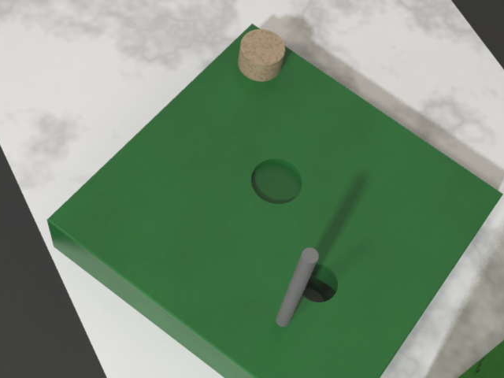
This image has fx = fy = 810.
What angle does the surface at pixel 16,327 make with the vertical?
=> 90°
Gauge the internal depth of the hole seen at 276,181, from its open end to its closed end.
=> 0.4 cm
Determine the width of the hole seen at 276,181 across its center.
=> 1.9 cm
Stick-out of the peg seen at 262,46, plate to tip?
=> 1.1 cm
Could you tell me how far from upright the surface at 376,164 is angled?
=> 90°
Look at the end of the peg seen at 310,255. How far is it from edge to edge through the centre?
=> 0.5 cm
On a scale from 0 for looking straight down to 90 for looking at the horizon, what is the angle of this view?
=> 29°
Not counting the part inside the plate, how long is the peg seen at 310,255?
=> 5.3 cm
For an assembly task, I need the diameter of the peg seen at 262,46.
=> 1.7 cm
